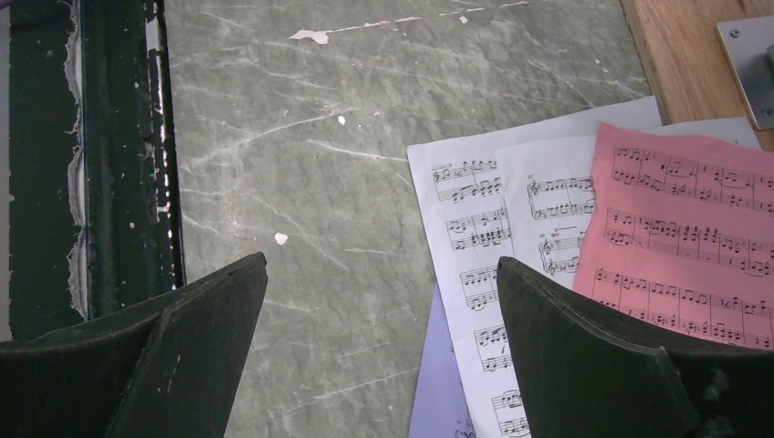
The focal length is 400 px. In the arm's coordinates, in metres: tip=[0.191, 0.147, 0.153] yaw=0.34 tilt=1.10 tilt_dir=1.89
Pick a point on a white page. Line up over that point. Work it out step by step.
White page: at (453, 157)
Spot straight below the gripper: (381, 289)
Offset right in the image ≈ 0.056 m
Offset up in the image ≈ 0.103 m
Image right, in the arm's axes = (cos(yaw), sin(yaw)) = (cos(0.34), sin(0.34)) = (0.943, 0.333)
Image up, in the arm's axes = (-sin(yaw), cos(yaw)) = (-0.333, 0.943)
Move = offset right × image right + offset up × image up = 0.056 × (0.943, 0.333) + 0.103 × (-0.333, 0.943) = (0.019, 0.116) m
Goal = tip + move = (0.191, 0.147) + (0.019, 0.116) = (0.210, 0.263) m
Length of the move = √(0.019² + 0.116²) = 0.118 m
Lined up to begin with (within 0.02 m)? 0.118 ≥ 0.02, so no
